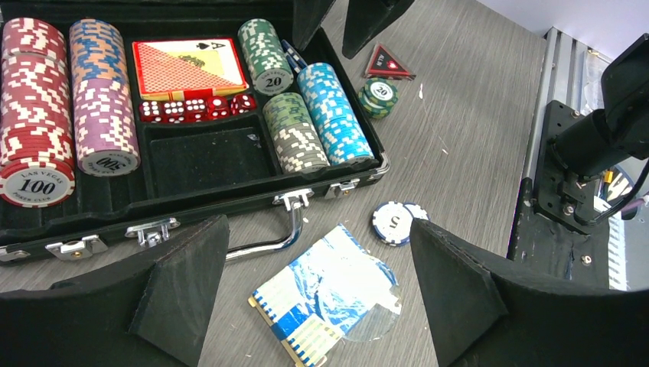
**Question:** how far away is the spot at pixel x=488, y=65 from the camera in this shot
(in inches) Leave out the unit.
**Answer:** 18.9

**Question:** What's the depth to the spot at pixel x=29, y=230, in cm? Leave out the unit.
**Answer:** 20.4

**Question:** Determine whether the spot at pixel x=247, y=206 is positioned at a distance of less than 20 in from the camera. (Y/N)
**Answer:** Y

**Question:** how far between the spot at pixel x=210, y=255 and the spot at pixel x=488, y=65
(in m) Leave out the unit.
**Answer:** 0.494

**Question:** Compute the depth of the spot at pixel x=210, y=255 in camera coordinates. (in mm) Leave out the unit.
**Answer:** 127

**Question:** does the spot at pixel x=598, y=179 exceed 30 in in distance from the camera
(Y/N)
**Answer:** N

